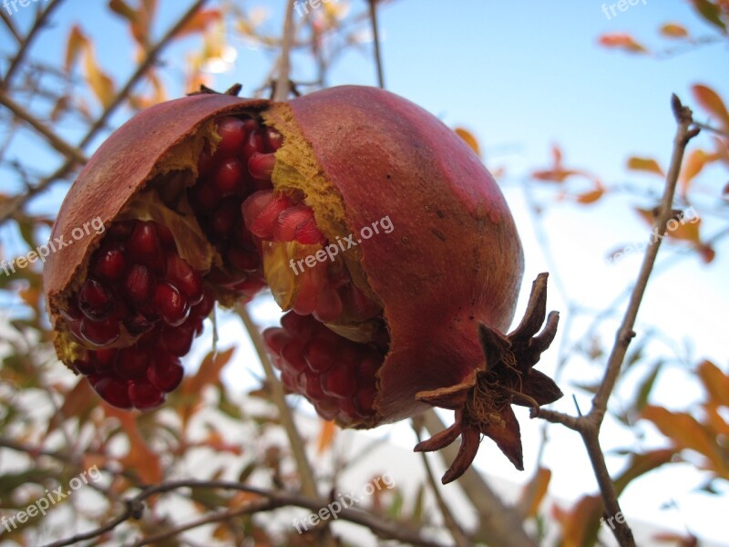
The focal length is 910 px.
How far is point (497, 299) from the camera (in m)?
0.18
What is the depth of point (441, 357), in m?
0.17
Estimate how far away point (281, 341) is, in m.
0.21
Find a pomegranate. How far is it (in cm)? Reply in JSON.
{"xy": [321, 253], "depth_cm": 18.1}
